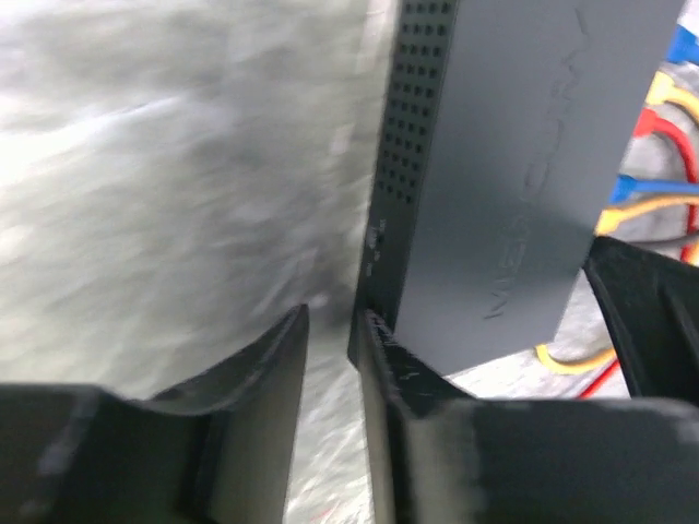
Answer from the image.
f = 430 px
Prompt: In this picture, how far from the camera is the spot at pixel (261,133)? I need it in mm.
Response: 117

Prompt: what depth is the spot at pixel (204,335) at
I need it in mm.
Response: 136

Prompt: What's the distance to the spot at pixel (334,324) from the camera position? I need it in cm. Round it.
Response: 16

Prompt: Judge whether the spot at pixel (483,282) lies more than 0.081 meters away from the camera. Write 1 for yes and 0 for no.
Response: 1

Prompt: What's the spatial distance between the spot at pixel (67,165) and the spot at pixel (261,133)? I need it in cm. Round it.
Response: 5

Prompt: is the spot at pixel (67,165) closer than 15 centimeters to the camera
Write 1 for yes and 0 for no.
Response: 1

